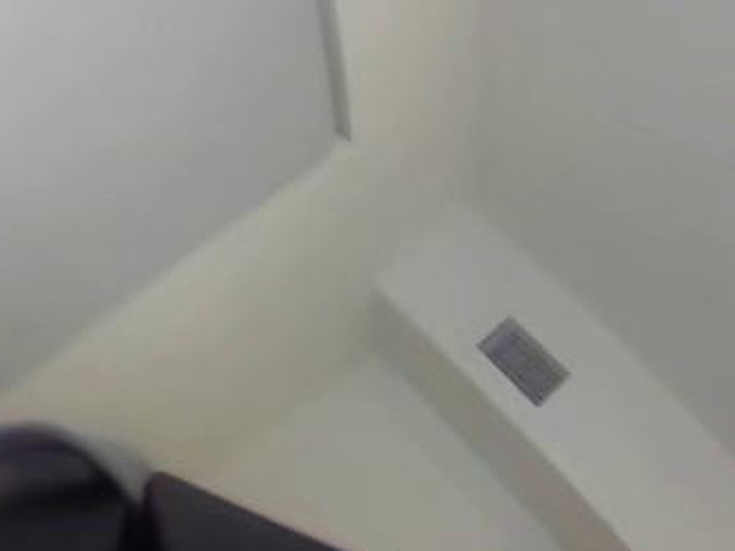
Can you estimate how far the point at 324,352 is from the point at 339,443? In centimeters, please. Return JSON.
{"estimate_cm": 33}
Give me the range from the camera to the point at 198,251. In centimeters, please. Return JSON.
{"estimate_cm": 142}
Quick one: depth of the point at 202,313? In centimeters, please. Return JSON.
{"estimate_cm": 157}
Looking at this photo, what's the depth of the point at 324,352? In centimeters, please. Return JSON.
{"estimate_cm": 214}
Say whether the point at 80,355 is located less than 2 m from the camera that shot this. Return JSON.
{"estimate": true}
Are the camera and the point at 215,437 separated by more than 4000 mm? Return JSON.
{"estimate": false}
